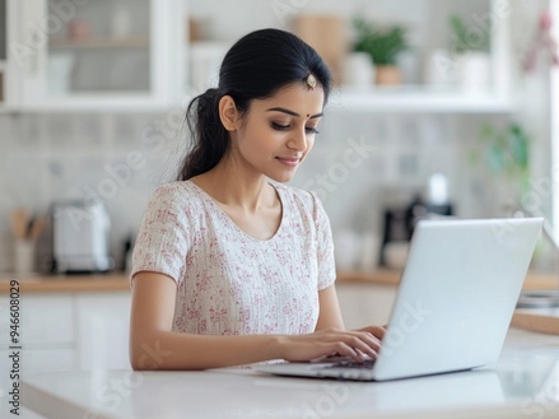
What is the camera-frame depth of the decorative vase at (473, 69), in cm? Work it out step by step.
Edges: (473, 51), (473, 91)
Real size parallel to the image plane ≈ 15.8 cm
Size in the image = 91 − 51 = 40 px
Focal length ≈ 1110 px
Distance from the camera = focal length × real size ÷ size in the image = 1110 × 15.8 ÷ 40 = 438.4 cm
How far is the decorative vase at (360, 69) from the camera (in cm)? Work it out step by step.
Edges: (359, 51), (359, 87)
Real size parallel to the image plane ≈ 13.7 cm
Size in the image = 87 − 51 = 36 px
Distance from the camera = focal length × real size ÷ size in the image = 1110 × 13.7 ÷ 36 = 422.4 cm
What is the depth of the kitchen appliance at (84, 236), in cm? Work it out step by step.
Edges: (81, 200), (81, 272)
Real size parallel to the image plane ≈ 27.6 cm
Size in the image = 272 − 200 = 72 px
Distance from the camera = focal length × real size ÷ size in the image = 1110 × 27.6 ÷ 72 = 425.5 cm
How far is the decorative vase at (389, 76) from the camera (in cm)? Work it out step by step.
Edges: (375, 74), (400, 74)
Real size parallel to the image plane ≈ 10.0 cm
Size in the image = 400 − 375 = 25 px
Distance from the camera = focal length × real size ÷ size in the image = 1110 × 10.0 ÷ 25 = 444.0 cm
